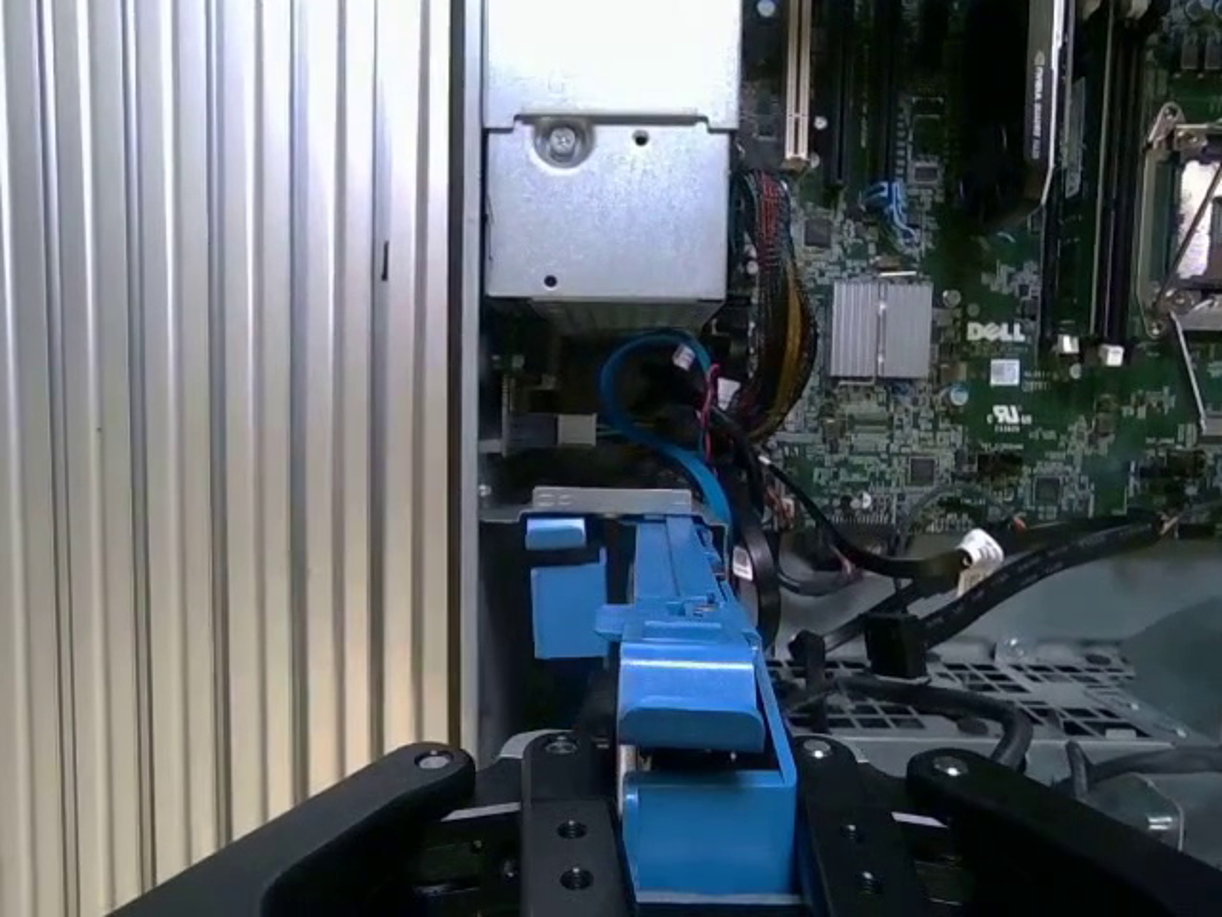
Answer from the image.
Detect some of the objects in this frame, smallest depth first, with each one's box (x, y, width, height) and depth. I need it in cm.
black cable: [922, 522, 241, 128]; 19.7 cm
black cable: [1054, 743, 168, 56]; 23.5 cm
black cable: [726, 483, 55, 167]; 25.0 cm
blue cable: [600, 331, 131, 192]; 25.4 cm
black cable: [710, 405, 56, 107]; 26.6 cm
black cable: [789, 630, 40, 102]; 29.3 cm
blue cable: [861, 181, 57, 65]; 32.1 cm
black cable: [823, 613, 42, 38]; 33.7 cm
green motherboard: [773, 10, 449, 515]; 34.1 cm
black cable: [892, 481, 124, 73]; 34.4 cm
black cable: [779, 565, 82, 33]; 34.5 cm
corrugated metal panel: [0, 0, 451, 917]; 36.4 cm

